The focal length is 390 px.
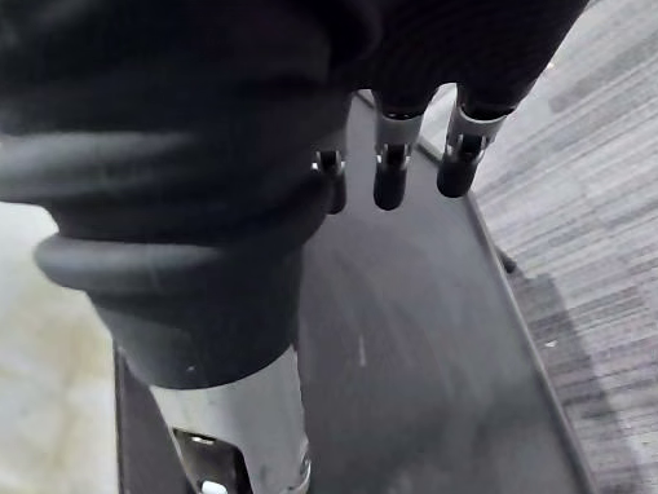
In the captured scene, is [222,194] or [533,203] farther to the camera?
[533,203]

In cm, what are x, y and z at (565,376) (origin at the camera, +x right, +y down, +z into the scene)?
(36.2, 19.9, 57.9)

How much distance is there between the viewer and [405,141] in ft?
0.463

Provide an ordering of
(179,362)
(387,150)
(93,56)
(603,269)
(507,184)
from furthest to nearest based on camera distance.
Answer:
(507,184) → (603,269) → (387,150) → (179,362) → (93,56)

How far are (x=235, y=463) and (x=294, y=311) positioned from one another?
0.032m

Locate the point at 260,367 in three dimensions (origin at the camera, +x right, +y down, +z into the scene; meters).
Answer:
(-0.012, 0.021, 0.067)

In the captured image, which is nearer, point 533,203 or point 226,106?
point 226,106

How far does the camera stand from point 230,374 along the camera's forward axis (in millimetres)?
64

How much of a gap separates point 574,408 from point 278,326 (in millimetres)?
661

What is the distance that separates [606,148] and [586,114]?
7.2cm

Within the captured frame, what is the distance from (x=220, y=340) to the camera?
0.061m

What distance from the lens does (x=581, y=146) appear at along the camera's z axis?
2.127 ft

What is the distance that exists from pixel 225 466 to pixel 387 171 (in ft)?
0.392

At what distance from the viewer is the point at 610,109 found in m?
0.635

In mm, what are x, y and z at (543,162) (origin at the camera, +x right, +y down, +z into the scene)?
(368, -144, 682)

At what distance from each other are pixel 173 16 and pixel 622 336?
0.685m

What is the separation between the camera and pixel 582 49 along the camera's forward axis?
690 millimetres

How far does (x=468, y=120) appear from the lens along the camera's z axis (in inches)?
4.94

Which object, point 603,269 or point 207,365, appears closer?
point 207,365

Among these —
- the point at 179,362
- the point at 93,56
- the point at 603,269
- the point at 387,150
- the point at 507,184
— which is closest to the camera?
the point at 93,56

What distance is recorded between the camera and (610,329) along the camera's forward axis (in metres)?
0.557

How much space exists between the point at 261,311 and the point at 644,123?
749mm

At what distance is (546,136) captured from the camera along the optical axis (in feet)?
2.264
